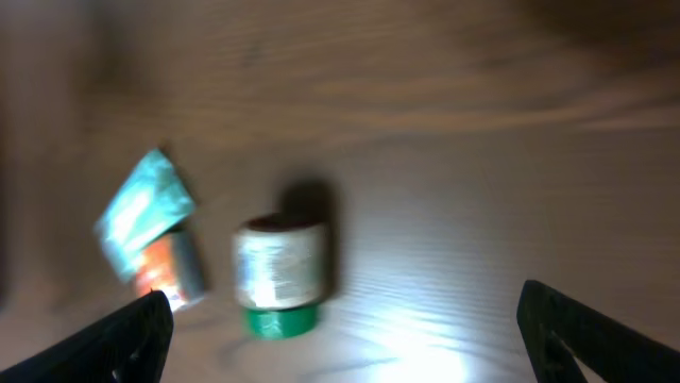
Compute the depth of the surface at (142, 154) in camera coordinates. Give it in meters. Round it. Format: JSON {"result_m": 0.38}
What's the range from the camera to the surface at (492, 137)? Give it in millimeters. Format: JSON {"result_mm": 246}
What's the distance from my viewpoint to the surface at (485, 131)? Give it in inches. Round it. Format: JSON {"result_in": 10}
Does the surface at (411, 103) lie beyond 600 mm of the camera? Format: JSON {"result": false}
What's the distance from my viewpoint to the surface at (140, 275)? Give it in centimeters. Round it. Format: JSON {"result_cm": 35}
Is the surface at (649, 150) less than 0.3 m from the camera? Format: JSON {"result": true}
